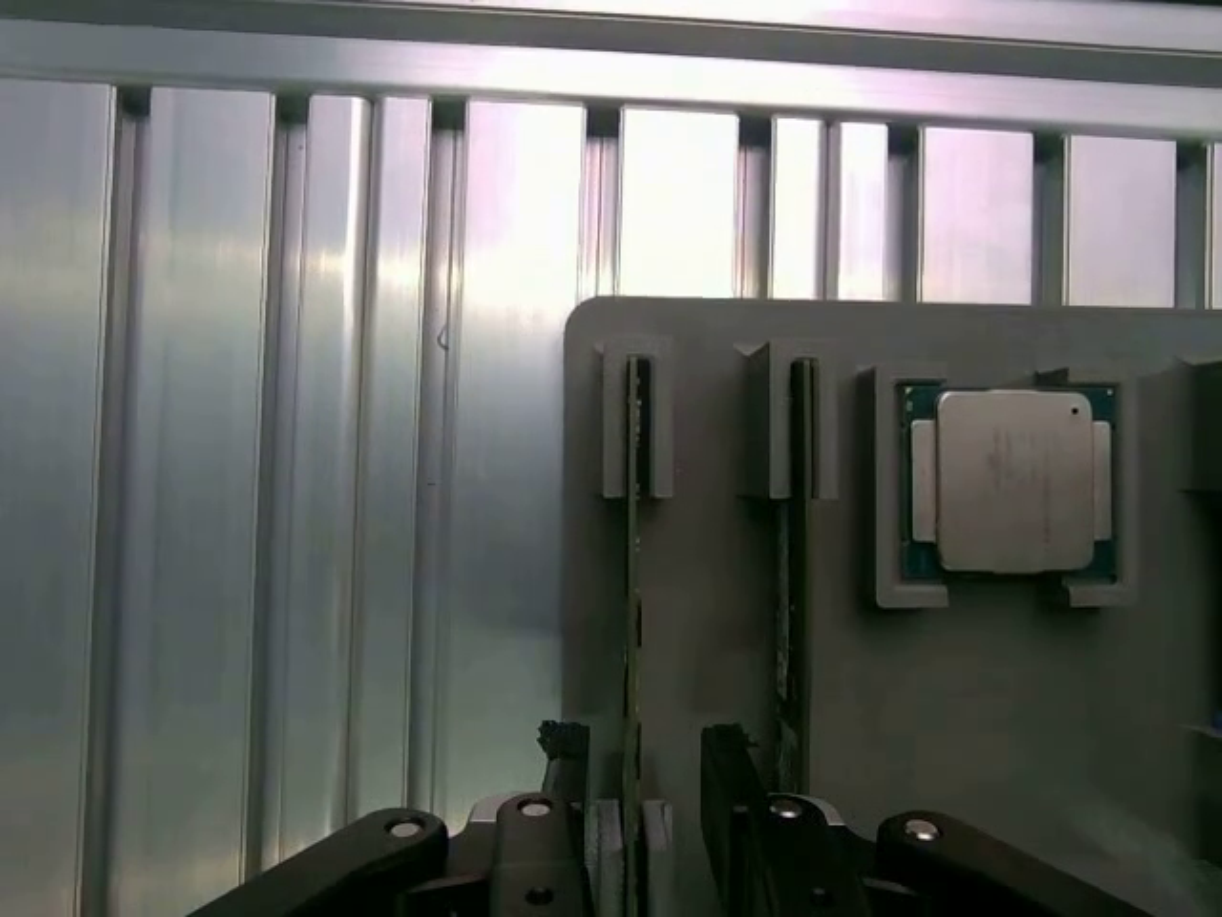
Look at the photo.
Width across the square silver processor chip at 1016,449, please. 3.8 centimetres wide.
